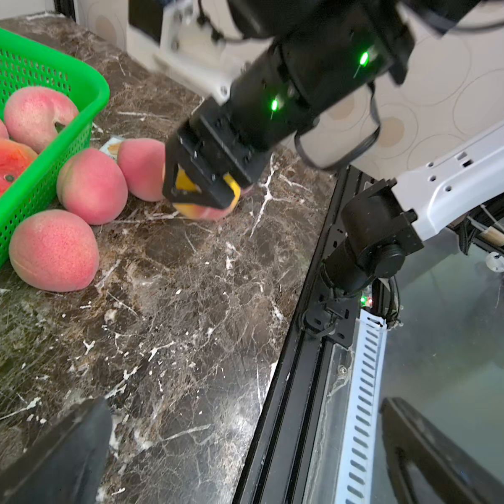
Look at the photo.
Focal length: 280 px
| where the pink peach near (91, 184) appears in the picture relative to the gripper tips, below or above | above |
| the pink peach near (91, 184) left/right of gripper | left |
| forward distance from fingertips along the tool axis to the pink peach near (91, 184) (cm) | 24.3 |
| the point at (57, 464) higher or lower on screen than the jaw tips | lower |
